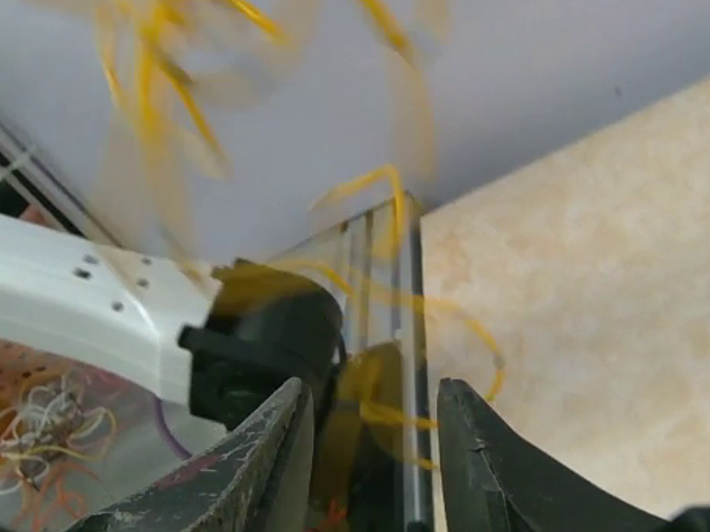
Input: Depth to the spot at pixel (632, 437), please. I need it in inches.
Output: About 13.3 inches
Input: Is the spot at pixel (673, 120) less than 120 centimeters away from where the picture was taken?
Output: Yes
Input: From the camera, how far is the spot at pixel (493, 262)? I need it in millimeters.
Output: About 511 millimeters
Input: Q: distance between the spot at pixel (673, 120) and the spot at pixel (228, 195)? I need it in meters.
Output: About 0.408 meters
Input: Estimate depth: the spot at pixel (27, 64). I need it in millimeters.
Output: About 609 millimeters
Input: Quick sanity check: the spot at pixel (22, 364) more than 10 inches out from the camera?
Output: Yes
